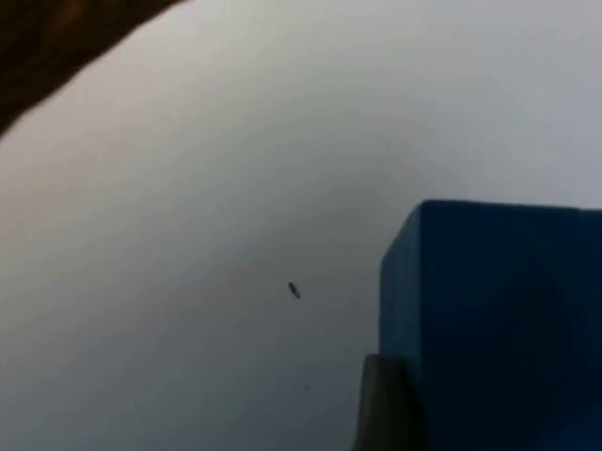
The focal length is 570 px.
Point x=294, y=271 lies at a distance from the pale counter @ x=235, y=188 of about 4 cm.
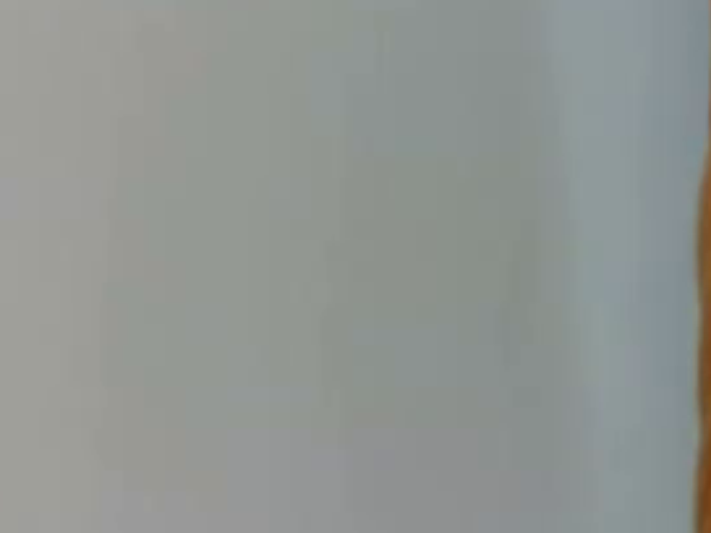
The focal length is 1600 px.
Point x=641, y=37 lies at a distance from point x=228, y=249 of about 11 cm.
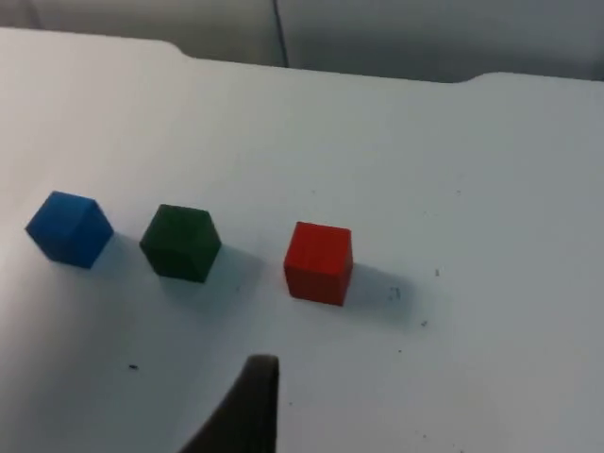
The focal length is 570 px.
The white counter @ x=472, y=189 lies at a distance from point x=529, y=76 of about 19 cm.
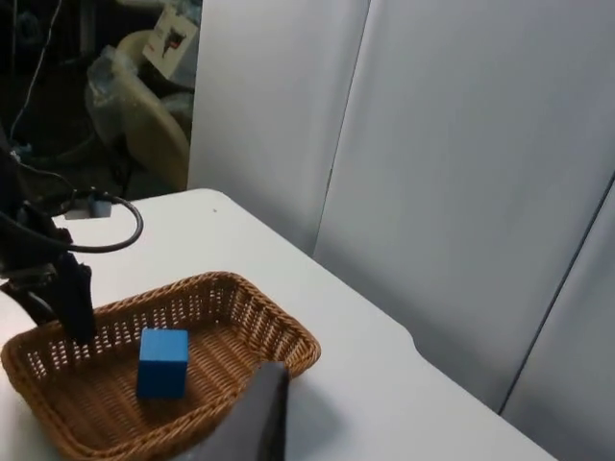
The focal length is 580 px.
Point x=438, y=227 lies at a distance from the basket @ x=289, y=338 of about 28 cm.
